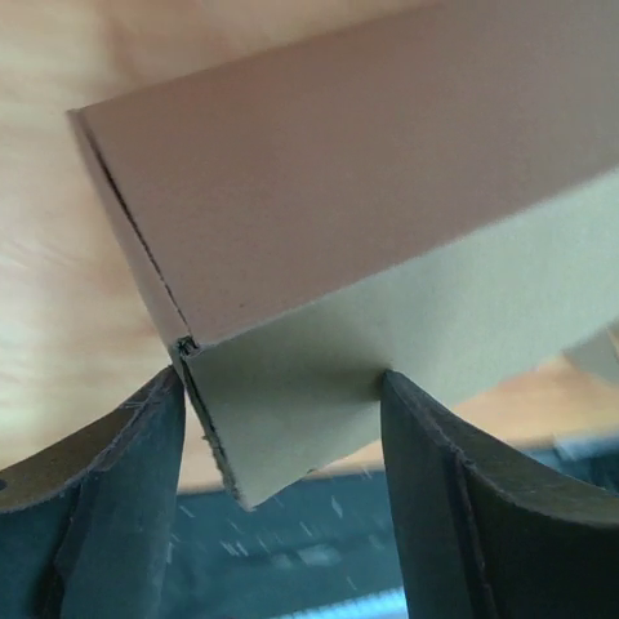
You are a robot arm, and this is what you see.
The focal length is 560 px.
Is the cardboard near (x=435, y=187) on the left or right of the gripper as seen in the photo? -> Relative to my fingers, the cardboard near (x=435, y=187) is on my right.
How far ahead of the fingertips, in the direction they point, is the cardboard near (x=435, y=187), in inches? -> Along where the gripper points, the separation between its tips and the cardboard near (x=435, y=187) is 1.2 inches.
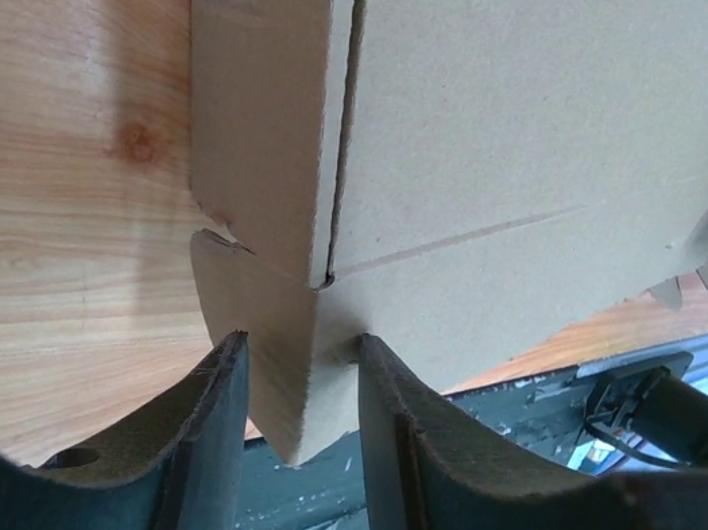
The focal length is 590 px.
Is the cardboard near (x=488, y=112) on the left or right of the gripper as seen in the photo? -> Relative to my fingers, the cardboard near (x=488, y=112) is on my right.
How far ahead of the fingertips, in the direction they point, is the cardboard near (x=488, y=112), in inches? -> Along where the gripper points, the separation between its tips and the cardboard near (x=488, y=112) is 1.4 inches.
